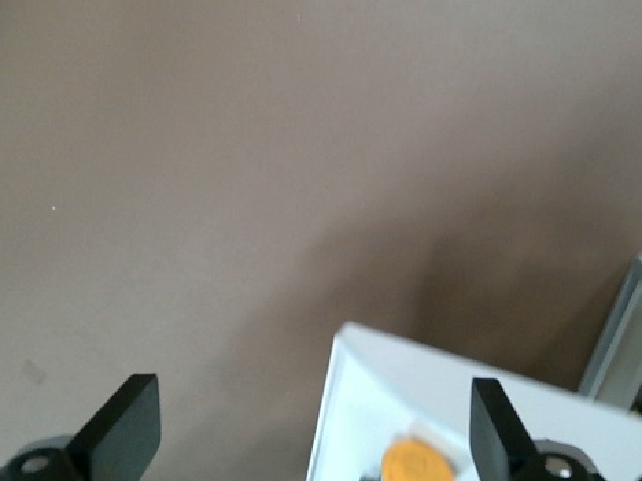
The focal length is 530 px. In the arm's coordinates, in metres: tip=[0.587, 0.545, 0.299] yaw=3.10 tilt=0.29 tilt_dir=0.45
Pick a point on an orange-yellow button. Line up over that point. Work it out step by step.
Orange-yellow button: pixel (416, 473)
Spot straight below the gripper: (430, 181)
Offset right in the picture ≈ 0.022 m (measured parallel to the ground, though from here the point appears left of the landing spot)
Offset up in the picture ≈ -0.093 m
Picture right, in the arm's axes = (cos(yaw), sin(yaw)) = (cos(3.10), sin(3.10)) = (-0.999, 0.042)
Picture up, in the arm's axes = (-sin(yaw), cos(yaw)) = (-0.042, -0.999)
Move = offset right × picture right + offset up × picture up = 0.022 × (-0.999, 0.042) + (-0.093) × (-0.042, -0.999) = (-0.018, 0.094) m
Target = tip + move = (0.587, 0.545) + (-0.018, 0.094) = (0.569, 0.639) m
Length of the move = √((-0.018)² + 0.094²) = 0.096 m
Lined up before the move (within 0.02 m)? 0.096 ≥ 0.02, so no
